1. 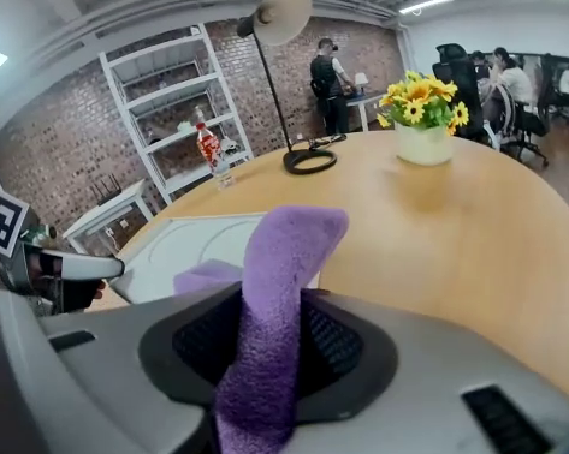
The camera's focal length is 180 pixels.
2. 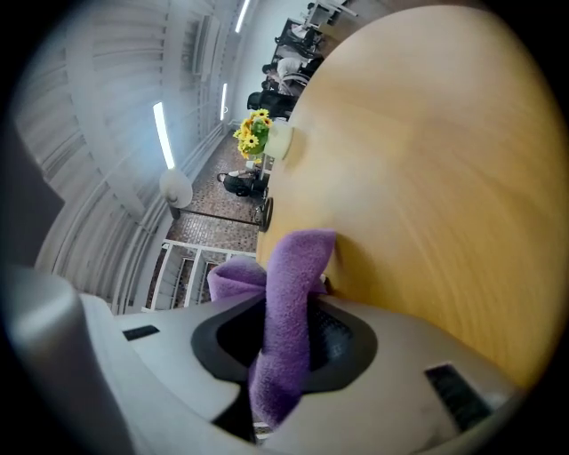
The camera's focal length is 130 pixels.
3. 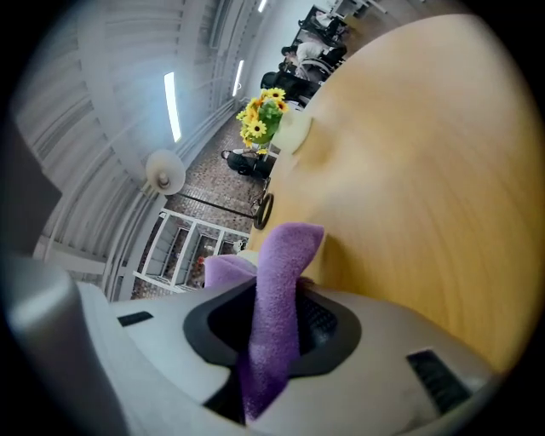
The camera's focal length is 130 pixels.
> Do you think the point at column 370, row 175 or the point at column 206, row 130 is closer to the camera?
the point at column 370, row 175
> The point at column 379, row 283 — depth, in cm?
approx. 6.7 cm
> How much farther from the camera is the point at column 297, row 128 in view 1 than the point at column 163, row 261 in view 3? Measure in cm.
95.7 cm
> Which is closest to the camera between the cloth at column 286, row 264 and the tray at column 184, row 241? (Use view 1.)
the cloth
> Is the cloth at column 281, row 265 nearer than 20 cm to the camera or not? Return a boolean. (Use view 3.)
true
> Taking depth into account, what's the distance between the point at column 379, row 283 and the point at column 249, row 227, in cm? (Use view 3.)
approx. 263.1 cm
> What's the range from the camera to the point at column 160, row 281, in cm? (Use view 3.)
approx. 154.7 cm
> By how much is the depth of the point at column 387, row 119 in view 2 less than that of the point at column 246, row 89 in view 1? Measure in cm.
191.6 cm
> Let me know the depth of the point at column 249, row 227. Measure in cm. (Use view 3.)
approx. 262.3 cm
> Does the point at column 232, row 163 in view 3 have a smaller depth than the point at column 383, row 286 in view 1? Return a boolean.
false
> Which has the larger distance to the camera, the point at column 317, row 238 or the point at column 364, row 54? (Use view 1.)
the point at column 364, row 54
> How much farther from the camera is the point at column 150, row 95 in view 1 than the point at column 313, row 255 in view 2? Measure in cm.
94.0 cm
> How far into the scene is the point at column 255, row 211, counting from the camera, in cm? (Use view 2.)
approx. 311.9 cm
